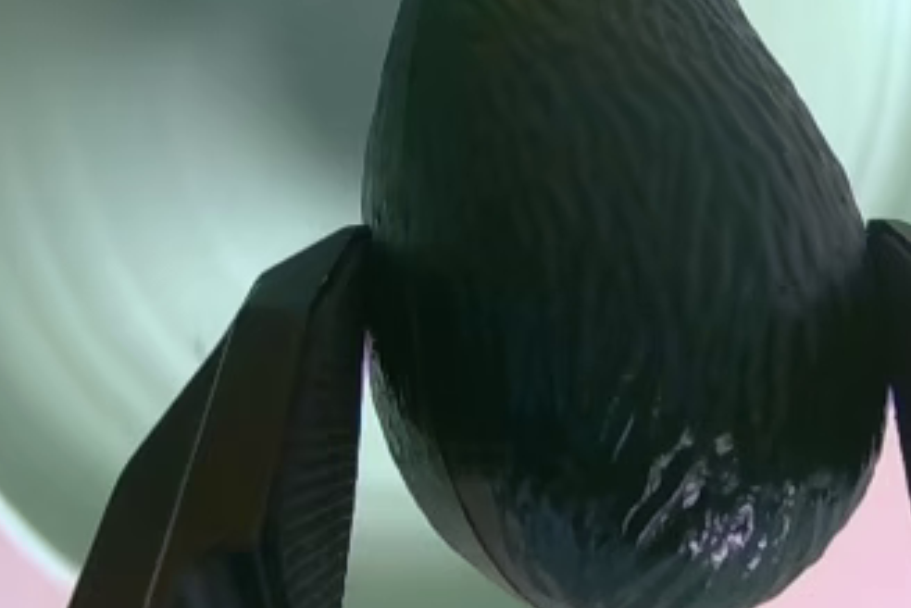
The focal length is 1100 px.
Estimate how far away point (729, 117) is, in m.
0.102
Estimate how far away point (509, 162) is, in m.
0.099
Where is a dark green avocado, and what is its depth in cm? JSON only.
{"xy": [626, 378], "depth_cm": 9.4}
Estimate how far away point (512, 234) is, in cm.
9.8
